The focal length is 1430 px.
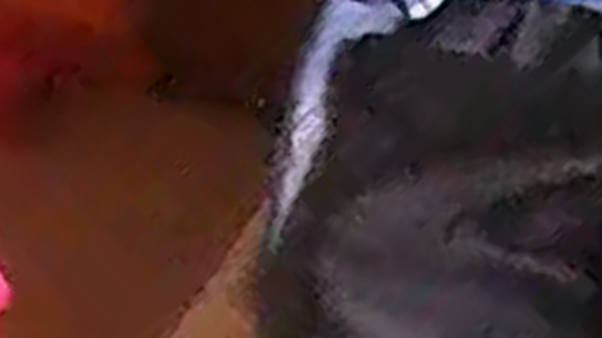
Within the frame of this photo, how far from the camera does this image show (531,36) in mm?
806

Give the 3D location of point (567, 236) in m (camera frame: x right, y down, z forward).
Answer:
(0.131, 0.034, 0.702)

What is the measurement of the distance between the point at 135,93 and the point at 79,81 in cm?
7.8

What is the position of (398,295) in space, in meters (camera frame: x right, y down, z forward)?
(0.047, 0.061, 0.678)

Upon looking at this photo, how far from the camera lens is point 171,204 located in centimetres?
162.6

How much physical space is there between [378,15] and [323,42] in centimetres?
3.7

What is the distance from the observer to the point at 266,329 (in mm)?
673

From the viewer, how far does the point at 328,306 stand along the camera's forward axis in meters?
0.663

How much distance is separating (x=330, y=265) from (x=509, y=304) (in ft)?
0.286

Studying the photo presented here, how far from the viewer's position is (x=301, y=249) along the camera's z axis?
695 millimetres

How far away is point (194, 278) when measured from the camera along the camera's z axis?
162.1cm

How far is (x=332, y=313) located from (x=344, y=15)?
0.240 m

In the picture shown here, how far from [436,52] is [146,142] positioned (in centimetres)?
85.3

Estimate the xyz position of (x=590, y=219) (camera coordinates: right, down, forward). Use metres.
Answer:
(0.143, 0.025, 0.707)

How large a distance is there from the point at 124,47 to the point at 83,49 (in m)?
0.058

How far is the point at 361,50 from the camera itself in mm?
825

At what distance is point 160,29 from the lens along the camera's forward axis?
1.515m

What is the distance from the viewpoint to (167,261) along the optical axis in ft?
5.352
